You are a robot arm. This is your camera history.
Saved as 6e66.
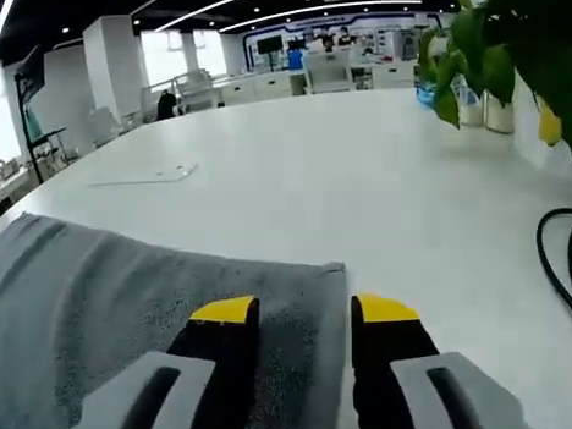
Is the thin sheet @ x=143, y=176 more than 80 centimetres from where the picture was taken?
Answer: no
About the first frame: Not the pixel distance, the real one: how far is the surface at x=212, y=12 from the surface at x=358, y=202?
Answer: 674.1 centimetres
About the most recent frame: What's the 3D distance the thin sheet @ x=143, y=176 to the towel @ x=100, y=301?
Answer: 28.4 centimetres
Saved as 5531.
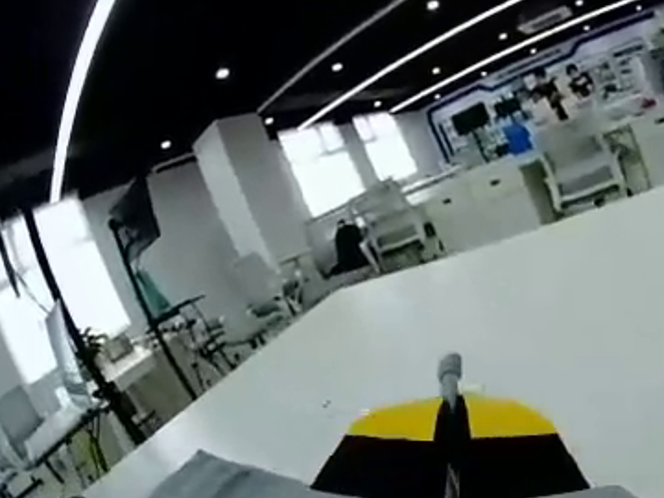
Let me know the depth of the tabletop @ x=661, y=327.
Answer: 29.4 centimetres
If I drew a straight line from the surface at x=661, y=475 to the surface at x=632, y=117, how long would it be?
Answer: 254.7 centimetres
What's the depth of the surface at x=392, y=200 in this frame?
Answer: 312.8 centimetres
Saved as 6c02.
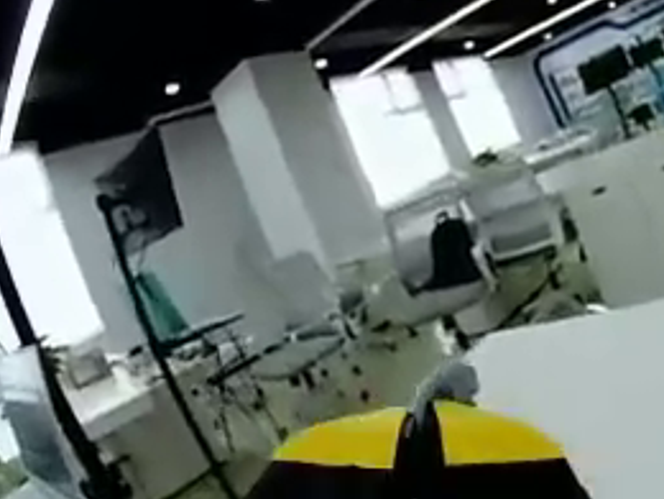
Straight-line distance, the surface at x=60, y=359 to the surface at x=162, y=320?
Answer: 147.0 centimetres
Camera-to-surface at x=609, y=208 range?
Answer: 249.6 centimetres
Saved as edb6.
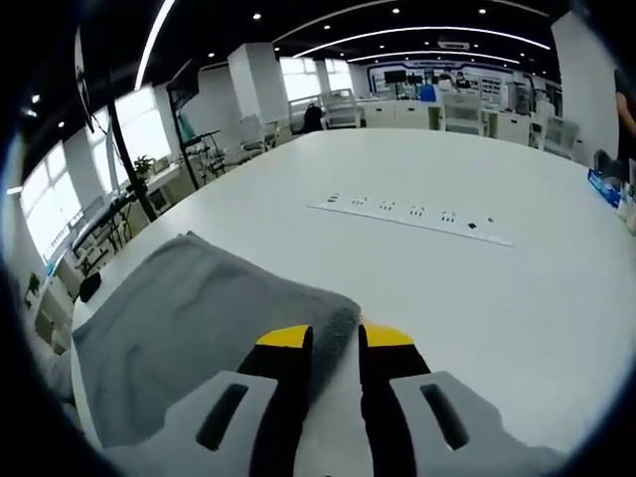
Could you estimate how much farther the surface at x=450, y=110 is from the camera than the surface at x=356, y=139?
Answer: 117.3 centimetres
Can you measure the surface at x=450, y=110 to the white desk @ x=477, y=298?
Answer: 255.3 centimetres
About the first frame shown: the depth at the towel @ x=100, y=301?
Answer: 16.2 centimetres
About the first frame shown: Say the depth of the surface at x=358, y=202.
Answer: 22.3 centimetres
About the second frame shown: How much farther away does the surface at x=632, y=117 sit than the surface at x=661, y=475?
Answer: 166.2 centimetres
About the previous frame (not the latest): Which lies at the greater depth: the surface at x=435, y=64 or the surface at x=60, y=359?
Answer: the surface at x=435, y=64
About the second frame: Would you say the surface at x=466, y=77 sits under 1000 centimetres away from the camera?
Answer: yes
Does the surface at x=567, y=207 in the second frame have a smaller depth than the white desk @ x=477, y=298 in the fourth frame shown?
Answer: no
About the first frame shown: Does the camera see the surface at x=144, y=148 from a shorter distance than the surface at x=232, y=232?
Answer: no
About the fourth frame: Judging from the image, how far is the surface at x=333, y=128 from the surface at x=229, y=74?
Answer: 343.9 centimetres
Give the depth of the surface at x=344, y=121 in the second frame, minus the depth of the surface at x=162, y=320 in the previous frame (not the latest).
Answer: 366.0 centimetres
